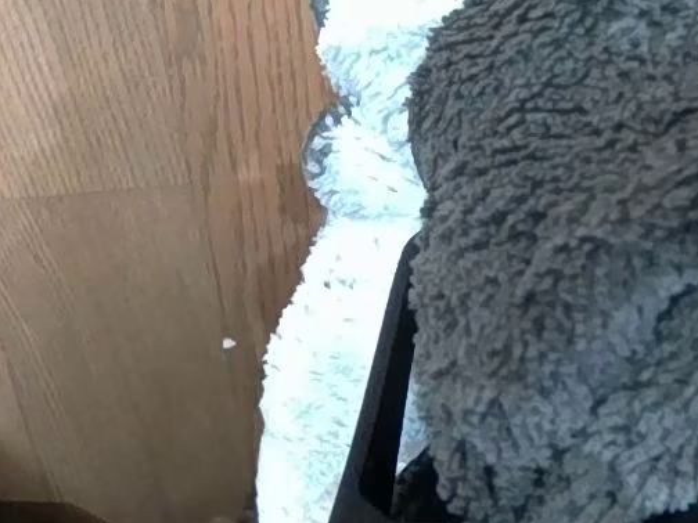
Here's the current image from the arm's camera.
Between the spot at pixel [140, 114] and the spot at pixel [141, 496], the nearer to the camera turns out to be the spot at pixel [140, 114].
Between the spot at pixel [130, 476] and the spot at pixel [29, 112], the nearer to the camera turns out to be the spot at pixel [29, 112].
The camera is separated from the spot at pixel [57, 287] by 50.9 cm.
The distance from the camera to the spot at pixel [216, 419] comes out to 53.8 cm.
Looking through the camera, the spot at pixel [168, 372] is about 52.7 cm away.
